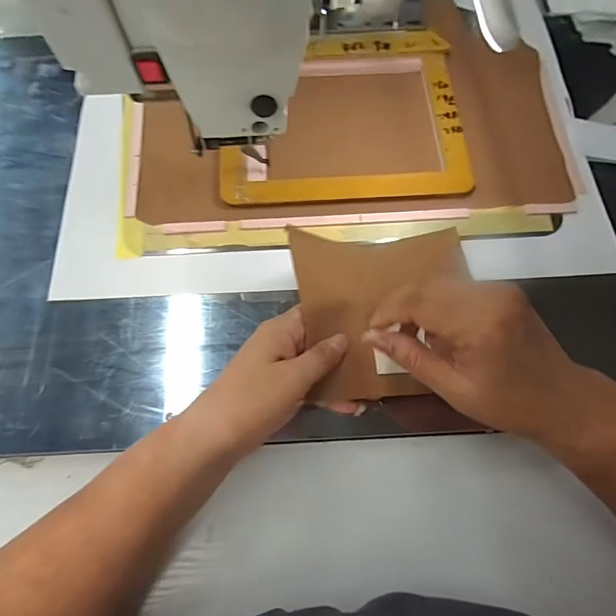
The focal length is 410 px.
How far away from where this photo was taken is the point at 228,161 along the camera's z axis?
0.393m

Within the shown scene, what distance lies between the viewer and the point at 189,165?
399mm

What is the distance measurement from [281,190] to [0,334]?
0.270 m

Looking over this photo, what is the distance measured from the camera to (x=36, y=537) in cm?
22.9

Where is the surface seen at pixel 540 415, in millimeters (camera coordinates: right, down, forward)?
(127, 59, 224)

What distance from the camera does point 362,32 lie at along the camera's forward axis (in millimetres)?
437

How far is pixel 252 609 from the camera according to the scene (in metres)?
0.267

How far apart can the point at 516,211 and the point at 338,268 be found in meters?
0.183

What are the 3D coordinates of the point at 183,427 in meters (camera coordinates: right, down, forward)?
(-0.074, 0.071, 0.242)

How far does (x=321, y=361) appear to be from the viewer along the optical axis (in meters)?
0.280

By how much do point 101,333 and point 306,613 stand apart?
252mm

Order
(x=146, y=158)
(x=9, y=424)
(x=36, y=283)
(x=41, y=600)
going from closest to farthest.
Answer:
(x=41, y=600) < (x=9, y=424) < (x=36, y=283) < (x=146, y=158)

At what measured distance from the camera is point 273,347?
10.48 inches

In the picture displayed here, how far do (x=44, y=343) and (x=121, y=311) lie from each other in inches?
2.62

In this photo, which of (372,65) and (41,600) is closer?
(41,600)

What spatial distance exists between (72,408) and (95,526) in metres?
0.121

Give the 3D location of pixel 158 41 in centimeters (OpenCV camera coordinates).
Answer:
(-8.6, -15.4, 23.7)

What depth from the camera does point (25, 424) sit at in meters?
0.318

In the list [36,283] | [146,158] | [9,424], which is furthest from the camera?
[146,158]

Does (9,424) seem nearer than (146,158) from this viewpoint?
Yes

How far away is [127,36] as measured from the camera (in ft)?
0.777

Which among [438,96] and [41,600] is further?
[438,96]

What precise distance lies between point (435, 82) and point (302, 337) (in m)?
0.321
